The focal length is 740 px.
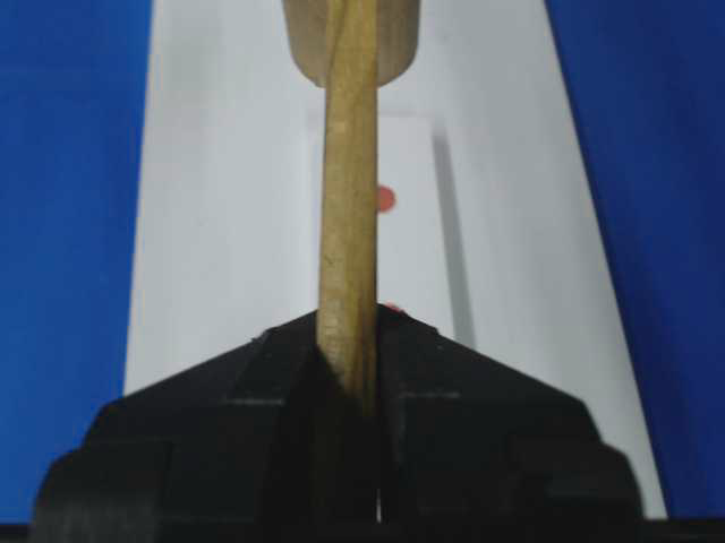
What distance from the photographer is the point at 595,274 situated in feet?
1.142

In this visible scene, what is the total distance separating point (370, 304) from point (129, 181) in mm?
257

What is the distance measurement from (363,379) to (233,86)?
292 millimetres

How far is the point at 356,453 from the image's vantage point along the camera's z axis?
0.122m

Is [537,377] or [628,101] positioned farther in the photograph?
[628,101]

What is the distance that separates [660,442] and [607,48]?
0.743ft

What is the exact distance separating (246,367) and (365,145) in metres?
0.054

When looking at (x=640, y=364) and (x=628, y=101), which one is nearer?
(x=640, y=364)

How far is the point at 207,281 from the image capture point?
33.3 cm

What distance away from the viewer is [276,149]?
0.368 metres

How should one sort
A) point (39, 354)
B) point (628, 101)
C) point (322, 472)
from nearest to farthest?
point (322, 472) → point (39, 354) → point (628, 101)

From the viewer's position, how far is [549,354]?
328mm

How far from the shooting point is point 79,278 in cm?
33.1

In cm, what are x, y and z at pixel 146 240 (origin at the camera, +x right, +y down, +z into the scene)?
(-9.7, -1.9, 34.0)

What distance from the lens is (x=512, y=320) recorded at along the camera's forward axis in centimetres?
33.4

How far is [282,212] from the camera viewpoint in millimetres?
352

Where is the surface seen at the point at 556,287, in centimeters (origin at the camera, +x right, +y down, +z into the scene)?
(9.3, 0.3, 34.3)

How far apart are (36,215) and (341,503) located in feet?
0.905

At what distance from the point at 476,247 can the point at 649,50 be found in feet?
0.571

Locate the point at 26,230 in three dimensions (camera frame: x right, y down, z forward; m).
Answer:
(-0.153, -0.024, 0.340)

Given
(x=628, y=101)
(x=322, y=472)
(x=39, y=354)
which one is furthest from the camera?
(x=628, y=101)

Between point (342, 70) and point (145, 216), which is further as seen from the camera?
point (145, 216)

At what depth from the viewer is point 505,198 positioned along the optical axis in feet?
1.193
